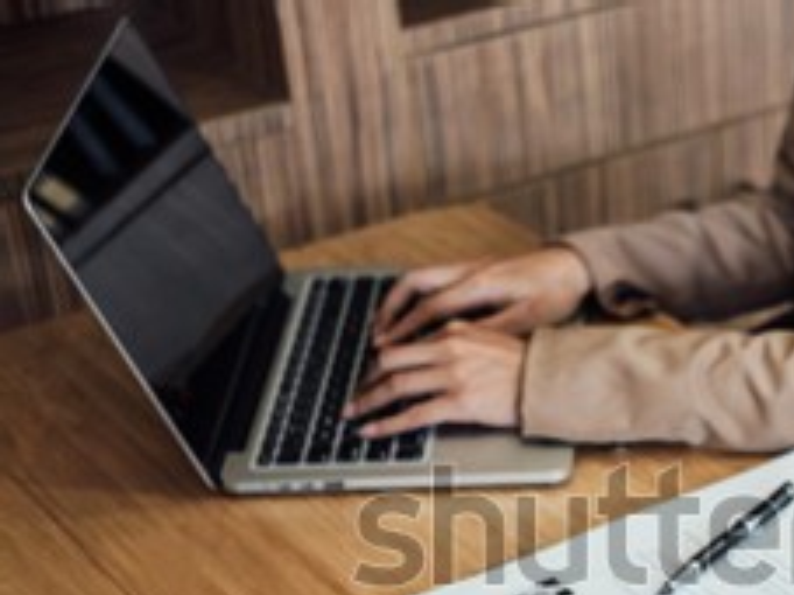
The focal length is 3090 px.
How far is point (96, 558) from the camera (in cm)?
162.6
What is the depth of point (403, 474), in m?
1.680
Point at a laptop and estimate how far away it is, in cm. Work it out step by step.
Pixel: (229, 309)
Edges: (61, 127), (403, 484)
Size in pixels = √((403 - 61)² + (484 - 127)²) = 494 px
Real size ≈ 27.8 cm
Depth = focal length × real size / size in pixels = 3090 × 27.8 / 494 = 173.9 cm
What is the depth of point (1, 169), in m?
1.917
